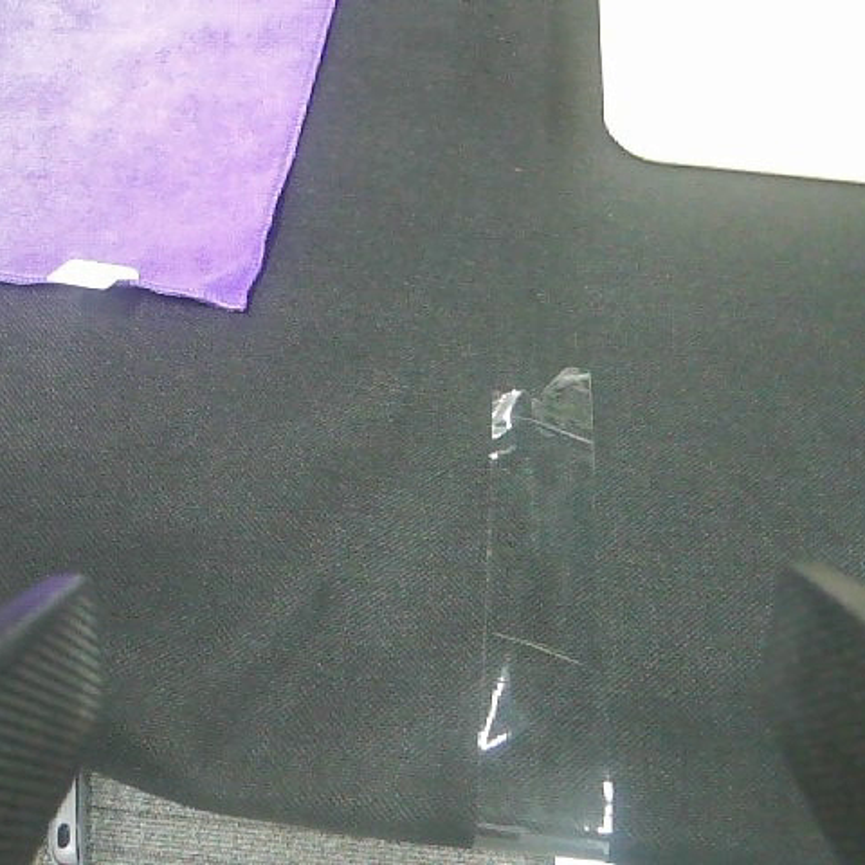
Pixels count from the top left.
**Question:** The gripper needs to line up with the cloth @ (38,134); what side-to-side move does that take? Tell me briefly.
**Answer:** Maybe 19.3 centimeters to the left.

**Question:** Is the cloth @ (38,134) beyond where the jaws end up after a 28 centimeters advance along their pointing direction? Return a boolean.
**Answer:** true

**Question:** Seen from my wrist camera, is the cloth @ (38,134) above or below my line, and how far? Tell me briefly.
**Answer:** A correction of 3.4 centimeters up.

